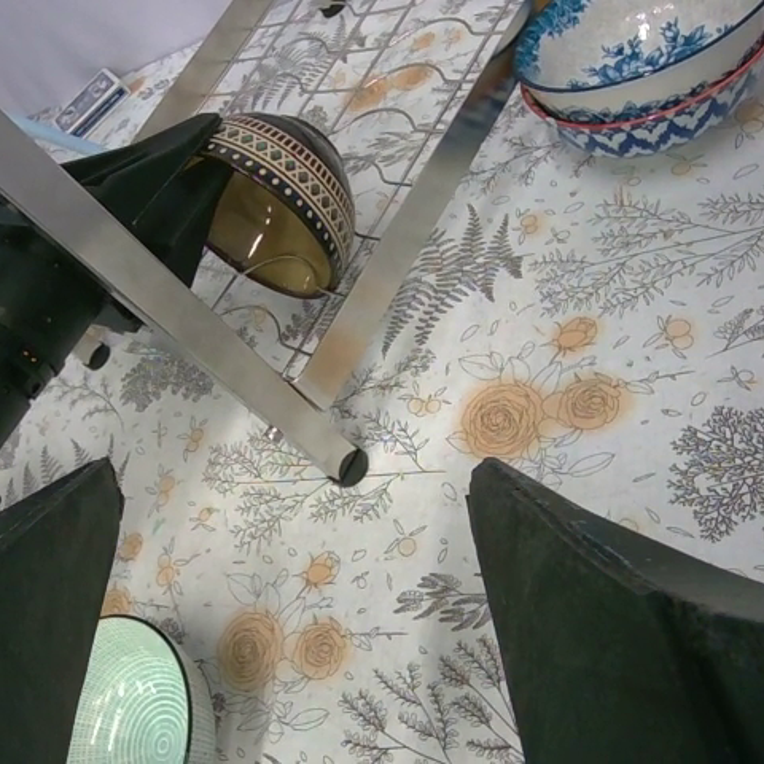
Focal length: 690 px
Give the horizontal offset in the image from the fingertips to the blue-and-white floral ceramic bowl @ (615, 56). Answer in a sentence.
With respect to the gripper tips, the lateral displacement of the blue-and-white floral ceramic bowl @ (615, 56) is 174mm right.
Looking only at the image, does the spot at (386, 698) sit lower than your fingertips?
Yes.
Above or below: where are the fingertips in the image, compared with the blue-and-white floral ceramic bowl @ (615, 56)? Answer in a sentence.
In the image, the fingertips are below the blue-and-white floral ceramic bowl @ (615, 56).
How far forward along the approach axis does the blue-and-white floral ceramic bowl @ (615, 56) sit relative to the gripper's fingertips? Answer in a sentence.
The approach-axis offset between the TCP and the blue-and-white floral ceramic bowl @ (615, 56) is 295mm.
